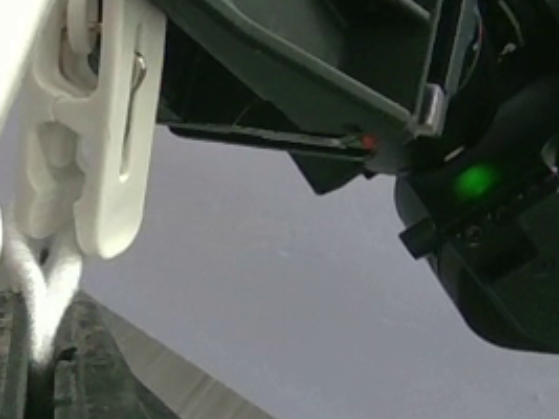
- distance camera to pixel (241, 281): 0.856 m.
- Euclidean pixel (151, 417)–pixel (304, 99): 0.086 m.
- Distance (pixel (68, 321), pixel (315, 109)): 0.065 m.
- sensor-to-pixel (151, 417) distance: 0.091 m.
